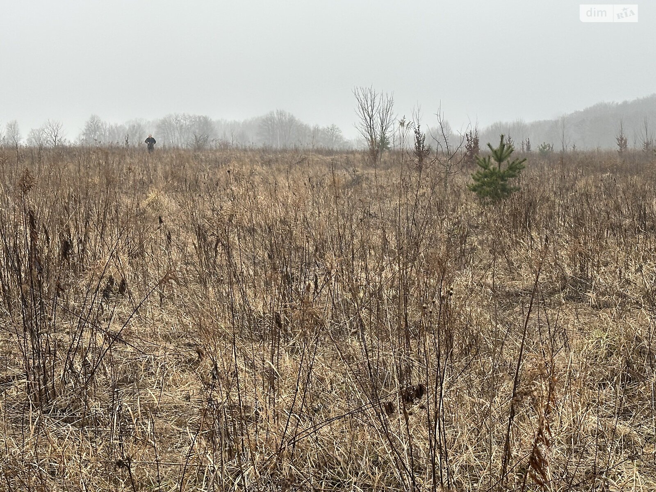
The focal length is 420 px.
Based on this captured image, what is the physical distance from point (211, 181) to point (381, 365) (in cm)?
840

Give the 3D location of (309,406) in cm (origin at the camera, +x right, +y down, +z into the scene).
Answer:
(-9, 80, 211)

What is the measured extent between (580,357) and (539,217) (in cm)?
416

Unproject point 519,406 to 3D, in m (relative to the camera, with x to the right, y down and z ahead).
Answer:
(0.93, 0.78, 2.05)

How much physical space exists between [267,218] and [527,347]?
324 centimetres

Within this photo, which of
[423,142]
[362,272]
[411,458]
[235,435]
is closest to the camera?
[411,458]

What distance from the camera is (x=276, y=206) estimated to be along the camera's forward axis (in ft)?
18.9

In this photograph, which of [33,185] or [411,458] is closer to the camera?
[411,458]

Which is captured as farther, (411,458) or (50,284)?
(50,284)

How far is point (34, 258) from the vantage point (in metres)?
2.98

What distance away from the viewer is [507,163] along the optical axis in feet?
24.8

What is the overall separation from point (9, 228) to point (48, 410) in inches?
73.9

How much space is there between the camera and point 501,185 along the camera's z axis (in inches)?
286

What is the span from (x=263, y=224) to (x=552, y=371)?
5.09 metres

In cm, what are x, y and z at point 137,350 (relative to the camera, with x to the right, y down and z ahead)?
(-121, 67, 269)

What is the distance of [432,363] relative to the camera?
2.51 meters

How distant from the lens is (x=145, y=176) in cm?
1048

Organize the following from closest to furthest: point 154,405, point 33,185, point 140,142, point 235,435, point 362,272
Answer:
point 235,435, point 154,405, point 33,185, point 362,272, point 140,142

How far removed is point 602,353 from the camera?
2.64 metres

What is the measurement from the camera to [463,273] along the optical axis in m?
4.43

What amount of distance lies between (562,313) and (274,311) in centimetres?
236

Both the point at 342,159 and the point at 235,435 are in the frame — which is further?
the point at 342,159

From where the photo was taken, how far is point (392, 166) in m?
15.6
